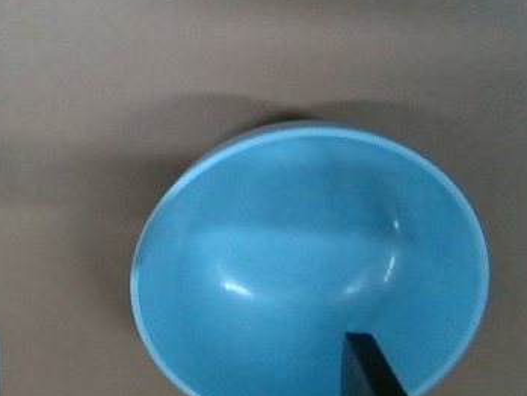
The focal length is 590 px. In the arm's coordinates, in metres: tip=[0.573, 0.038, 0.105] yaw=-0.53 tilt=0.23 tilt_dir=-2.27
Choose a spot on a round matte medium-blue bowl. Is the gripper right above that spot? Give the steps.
Round matte medium-blue bowl: pixel (308, 233)
Where the gripper would land: (191, 216)
Error right in the image ≈ 0.053 m
Error up in the image ≈ -0.014 m
Image right, in the arm's axes = (cos(yaw), sin(yaw)) = (cos(-0.53), sin(-0.53)) = (0.863, -0.506)
Image up, in the arm's axes = (-sin(yaw), cos(yaw)) = (0.506, 0.863)
Move = error right × image right + error up × image up = 0.053 × (0.863, -0.506) + (-0.014) × (0.506, 0.863) = (0.039, -0.039) m
Target = tip + move = (0.573, 0.038) + (0.039, -0.039) = (0.612, -0.001) m
Distance to move = √(0.039² + (-0.039)²) = 0.055 m
Lined up (within 0.02 m)? 0.055 ≥ 0.02, so no
